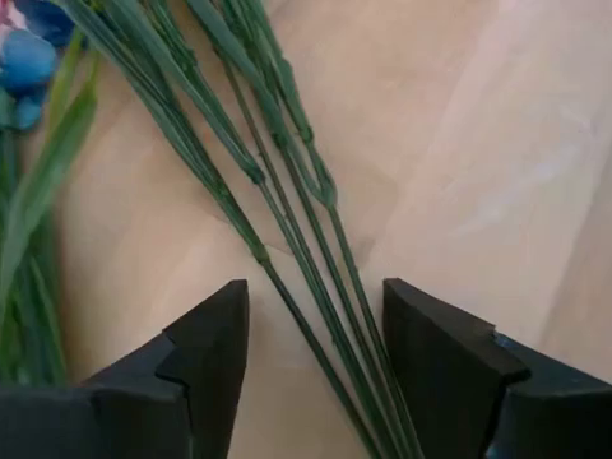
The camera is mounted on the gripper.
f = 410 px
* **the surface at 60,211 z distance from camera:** 5 inches.
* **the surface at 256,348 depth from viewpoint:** 4 inches.
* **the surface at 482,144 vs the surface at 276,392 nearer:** The surface at 276,392.
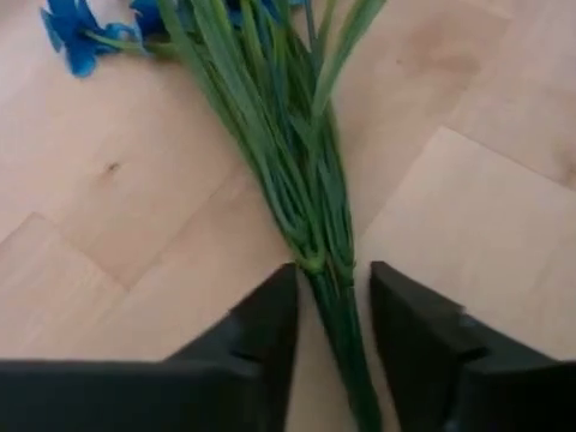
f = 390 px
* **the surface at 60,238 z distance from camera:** 5 inches.
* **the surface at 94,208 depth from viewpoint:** 5 inches.
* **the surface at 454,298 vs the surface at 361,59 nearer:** The surface at 454,298.
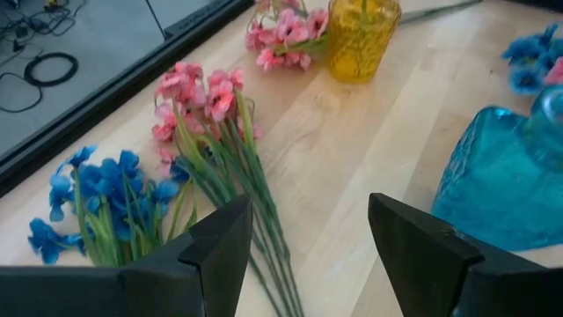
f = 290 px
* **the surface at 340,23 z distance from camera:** 11 inches.
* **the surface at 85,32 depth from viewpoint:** 76 inches.
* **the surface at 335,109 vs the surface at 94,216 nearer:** The surface at 94,216.
